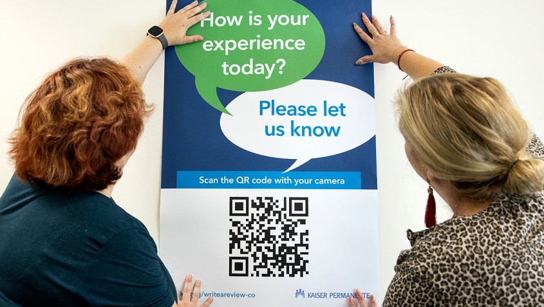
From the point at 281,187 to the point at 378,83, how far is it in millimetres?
504

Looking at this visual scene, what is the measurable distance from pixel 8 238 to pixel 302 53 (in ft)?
3.47

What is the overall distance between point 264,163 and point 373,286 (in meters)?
0.56

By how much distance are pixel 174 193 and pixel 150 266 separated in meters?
0.59

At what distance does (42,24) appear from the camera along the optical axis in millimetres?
1608

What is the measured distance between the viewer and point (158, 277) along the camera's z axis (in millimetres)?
953

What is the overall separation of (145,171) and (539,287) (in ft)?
4.01

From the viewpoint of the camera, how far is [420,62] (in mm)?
1385

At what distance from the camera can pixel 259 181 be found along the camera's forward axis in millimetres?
1504

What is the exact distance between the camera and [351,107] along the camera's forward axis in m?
1.52

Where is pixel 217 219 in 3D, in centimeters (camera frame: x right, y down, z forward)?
(-19, 23, 150)

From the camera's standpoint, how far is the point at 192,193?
151cm

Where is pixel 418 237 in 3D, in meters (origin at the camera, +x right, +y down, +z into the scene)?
(0.34, 0.20, 1.01)

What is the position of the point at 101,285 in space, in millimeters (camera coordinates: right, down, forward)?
(-353, 273, 891)

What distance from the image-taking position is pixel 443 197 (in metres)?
1.02

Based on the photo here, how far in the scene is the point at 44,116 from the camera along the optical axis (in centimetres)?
91

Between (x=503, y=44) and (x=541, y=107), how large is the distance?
263mm

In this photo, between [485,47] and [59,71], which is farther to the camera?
[485,47]

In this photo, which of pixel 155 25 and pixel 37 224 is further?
pixel 155 25

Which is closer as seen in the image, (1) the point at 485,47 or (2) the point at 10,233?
(2) the point at 10,233

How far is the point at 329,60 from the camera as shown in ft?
5.03
